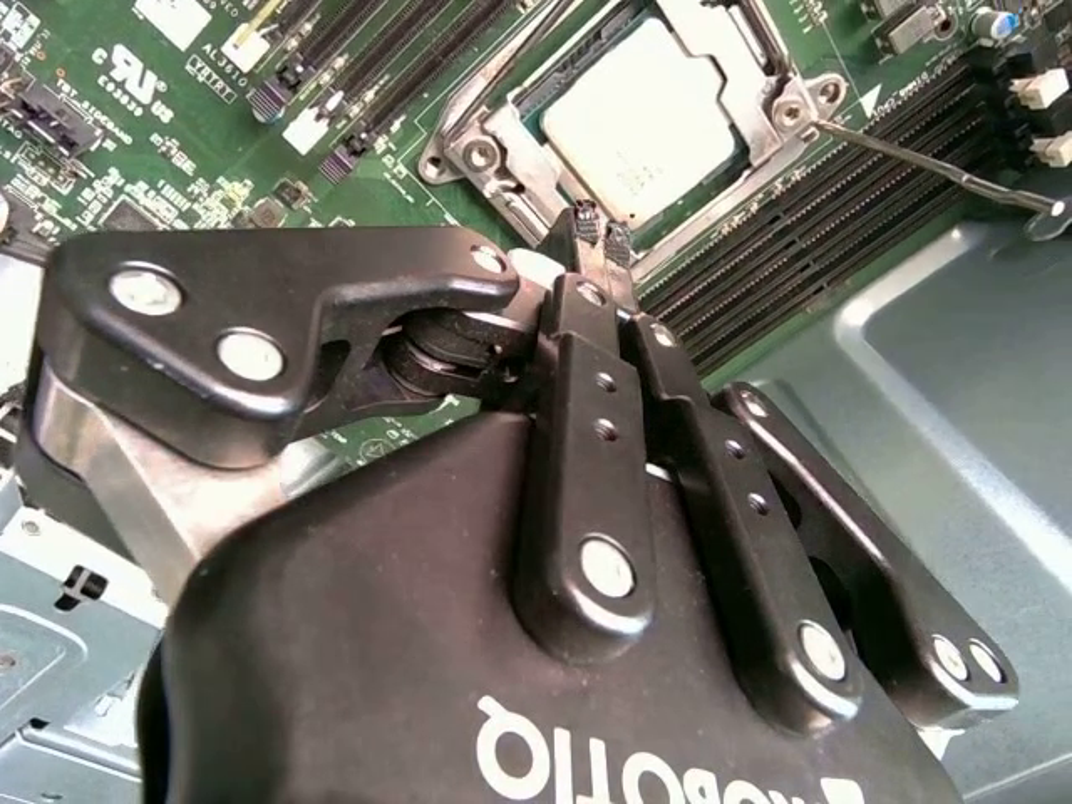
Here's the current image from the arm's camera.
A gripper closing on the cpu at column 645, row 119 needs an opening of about 42 millimetres.
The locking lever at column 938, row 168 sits 143 millimetres from the camera.
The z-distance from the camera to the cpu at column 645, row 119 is 171 millimetres.
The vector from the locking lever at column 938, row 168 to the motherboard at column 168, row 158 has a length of 186 millimetres.
